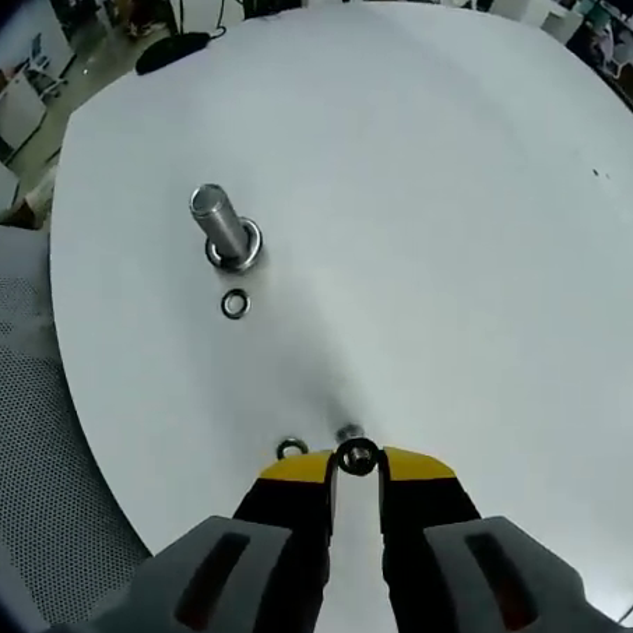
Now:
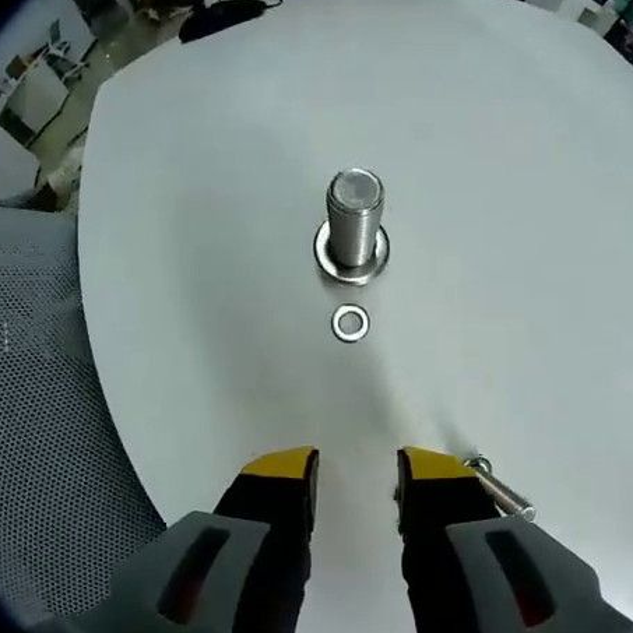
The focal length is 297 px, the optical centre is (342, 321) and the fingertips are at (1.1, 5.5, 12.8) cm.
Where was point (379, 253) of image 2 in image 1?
[252, 243]
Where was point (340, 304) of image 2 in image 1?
[228, 291]
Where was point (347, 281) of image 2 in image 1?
[231, 270]
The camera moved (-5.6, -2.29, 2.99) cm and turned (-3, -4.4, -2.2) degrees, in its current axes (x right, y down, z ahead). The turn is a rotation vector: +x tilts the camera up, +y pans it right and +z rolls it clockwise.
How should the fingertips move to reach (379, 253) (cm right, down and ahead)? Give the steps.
Match in image 1: (252, 243)
Lens distortion: small
Corrected for the turn = (252, 243) rotated by (3, 4.4, 2.2) degrees = (279, 225)
Parallax in x = 279 − 379 = -100 px
Pixels from centre = 279 − 342 = -63 px
Depth = (focal length × move right − pixels from centre × move ahead) / parallax = (297 × (-5.6) − (-63) × 2.99) / (-100) = (-1663.2 − (-188.37)) / (-100) = -1474.83 / (-100) = 14.7 cm
Right of the camera ≈ 1.9 cm
Down from the camera ≈ -3.5 cm
Offset = (right, down, depth) − fingertips = (1.9, -3.5, 14.7) − (1.1, 5.5, 12.8) = (0.8, -9.0, 1.9) cm
Between the fingers? no
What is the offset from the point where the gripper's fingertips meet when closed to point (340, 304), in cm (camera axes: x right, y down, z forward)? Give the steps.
Match in image 1: (228, 291)
Lens distortion: small
Corrected for the turn = (228, 291) rotated by (3, 4.4, 2.2) degrees = (254, 272)
Parallax in x = 254 − 340 = -86 px
Pixels from centre = 254 − 342 = -88 px
Depth = (focal length × move right − pixels from centre × move ahead) / parallax = (297 × (-5.6) − (-88) × 2.99) / (-86) = (-1663.2 − (-263.12)) / (-86) = -1400.08 / (-86) = 16.3 cm
Right of the camera = (x − centre x) × depth / focal length = (340 − 342) × 16.3 / 297 = -0.1 cm
Down from the camera = (y − centre y) × depth / focal length = (304 − 321) × 16.3 / 297 = -0.9 cm
Offset = (right, down, depth) − fingertips = (-0.1, -0.9, 16.3) − (1.1, 5.5, 12.8) = (-1.2, -6.4, 3.5) cm
Between the fingers? no
